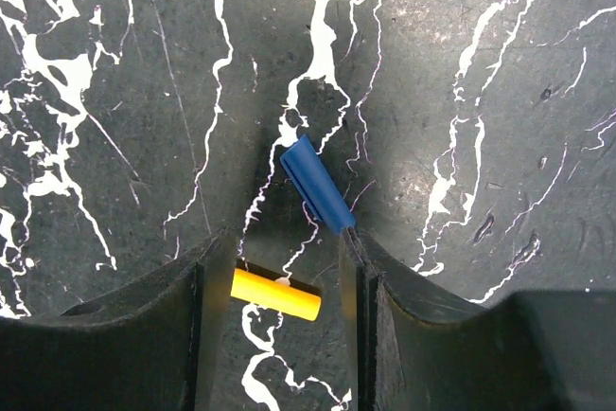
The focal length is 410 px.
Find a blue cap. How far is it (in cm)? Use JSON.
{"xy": [316, 185], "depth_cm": 16.2}
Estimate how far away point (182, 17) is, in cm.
14.8
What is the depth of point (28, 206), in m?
0.183
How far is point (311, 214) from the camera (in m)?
0.173
